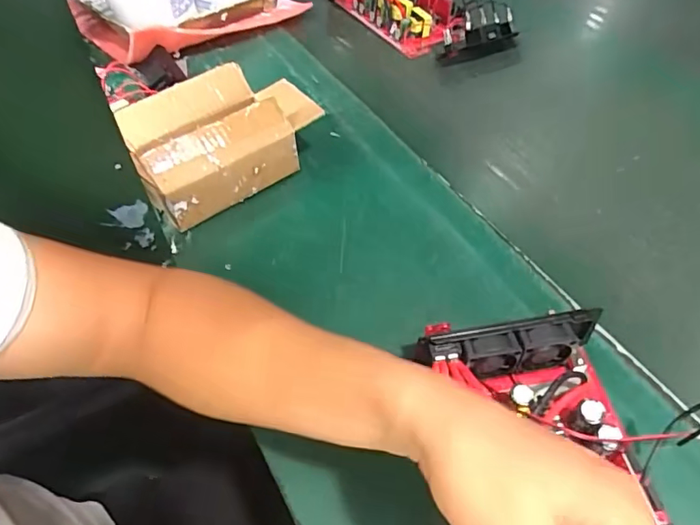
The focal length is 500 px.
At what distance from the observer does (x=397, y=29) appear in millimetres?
731

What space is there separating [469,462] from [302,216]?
346 millimetres

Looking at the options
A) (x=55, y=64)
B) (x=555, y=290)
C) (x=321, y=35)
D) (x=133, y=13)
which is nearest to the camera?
(x=55, y=64)

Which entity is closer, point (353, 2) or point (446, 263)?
point (446, 263)

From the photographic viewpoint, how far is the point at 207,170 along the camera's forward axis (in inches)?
18.61

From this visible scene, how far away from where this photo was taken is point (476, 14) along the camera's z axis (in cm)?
73.2

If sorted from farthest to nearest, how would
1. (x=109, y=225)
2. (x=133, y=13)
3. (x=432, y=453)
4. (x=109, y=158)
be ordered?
(x=133, y=13), (x=109, y=225), (x=109, y=158), (x=432, y=453)

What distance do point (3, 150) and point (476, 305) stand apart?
1.217ft

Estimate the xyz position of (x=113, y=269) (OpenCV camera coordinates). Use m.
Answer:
(-0.157, 0.005, 0.333)

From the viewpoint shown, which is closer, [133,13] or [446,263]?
[446,263]

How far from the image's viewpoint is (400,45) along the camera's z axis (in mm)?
732

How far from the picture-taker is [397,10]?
0.743 m

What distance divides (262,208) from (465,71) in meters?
0.364

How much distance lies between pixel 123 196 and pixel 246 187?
14.5cm

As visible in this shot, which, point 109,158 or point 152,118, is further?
point 152,118

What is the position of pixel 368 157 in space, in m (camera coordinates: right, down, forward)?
(0.020, -0.116, 0.551)

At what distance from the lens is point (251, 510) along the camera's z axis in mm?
520

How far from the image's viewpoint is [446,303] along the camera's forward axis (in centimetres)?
44.5

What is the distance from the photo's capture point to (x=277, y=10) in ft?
2.467

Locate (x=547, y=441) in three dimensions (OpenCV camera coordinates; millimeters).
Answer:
(83, 75, 209)

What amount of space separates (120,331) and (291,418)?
11.4 centimetres

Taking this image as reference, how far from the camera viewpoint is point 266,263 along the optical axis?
0.488 meters

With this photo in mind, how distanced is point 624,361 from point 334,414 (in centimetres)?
26.6
